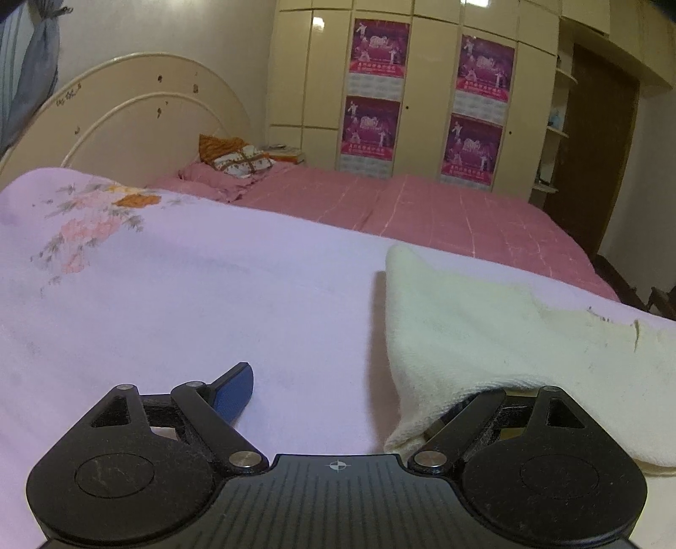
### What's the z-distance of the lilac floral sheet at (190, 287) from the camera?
0.199 m.

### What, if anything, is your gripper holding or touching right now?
My gripper's right finger is touching a pale, cream-green piece of cloth.

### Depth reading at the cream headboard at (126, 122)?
0.864 m.

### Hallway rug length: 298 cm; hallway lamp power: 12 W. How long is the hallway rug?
298 cm

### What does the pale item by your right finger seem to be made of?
Soft fabric

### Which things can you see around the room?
Beds, pale cloth, headboard, cupboards, posters, curtain, door, shelves

